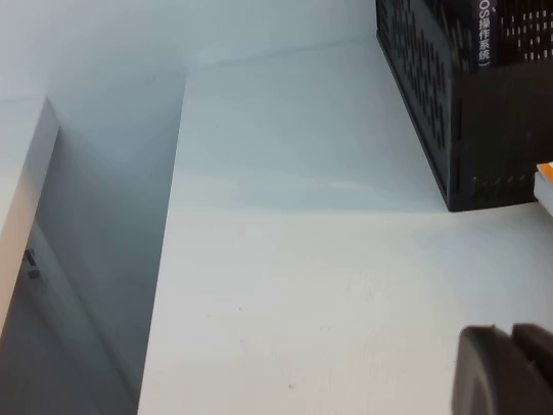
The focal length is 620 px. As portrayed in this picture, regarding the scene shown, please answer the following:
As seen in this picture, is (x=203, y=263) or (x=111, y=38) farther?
(x=111, y=38)

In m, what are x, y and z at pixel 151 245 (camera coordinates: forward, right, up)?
(0.731, -0.149, -0.046)

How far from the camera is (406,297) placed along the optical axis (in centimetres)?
34.5

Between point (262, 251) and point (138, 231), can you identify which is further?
point (138, 231)

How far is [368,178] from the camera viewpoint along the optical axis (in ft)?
1.422

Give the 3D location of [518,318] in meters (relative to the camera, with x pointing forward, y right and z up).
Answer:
(0.324, 0.125, -0.057)

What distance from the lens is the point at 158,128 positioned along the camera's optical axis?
24.87 inches

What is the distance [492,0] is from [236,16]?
0.895ft

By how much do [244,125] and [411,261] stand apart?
206 mm

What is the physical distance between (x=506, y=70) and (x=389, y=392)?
182 mm

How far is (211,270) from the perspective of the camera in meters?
0.384

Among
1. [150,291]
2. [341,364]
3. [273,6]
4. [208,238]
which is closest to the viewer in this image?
[341,364]

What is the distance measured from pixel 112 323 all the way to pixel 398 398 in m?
0.586

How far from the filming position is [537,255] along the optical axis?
35.7cm

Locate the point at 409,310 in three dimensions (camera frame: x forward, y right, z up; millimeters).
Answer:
(337, 72, -56)

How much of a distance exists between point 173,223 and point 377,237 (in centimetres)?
14.2

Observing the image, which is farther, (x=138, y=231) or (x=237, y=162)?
(x=138, y=231)

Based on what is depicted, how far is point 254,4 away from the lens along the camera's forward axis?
0.561 meters

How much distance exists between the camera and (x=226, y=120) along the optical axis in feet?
1.712

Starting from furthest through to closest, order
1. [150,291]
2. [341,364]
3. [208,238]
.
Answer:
1. [150,291]
2. [208,238]
3. [341,364]

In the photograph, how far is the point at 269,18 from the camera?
571mm

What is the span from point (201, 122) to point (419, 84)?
186mm

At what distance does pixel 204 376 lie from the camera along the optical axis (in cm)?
32.2
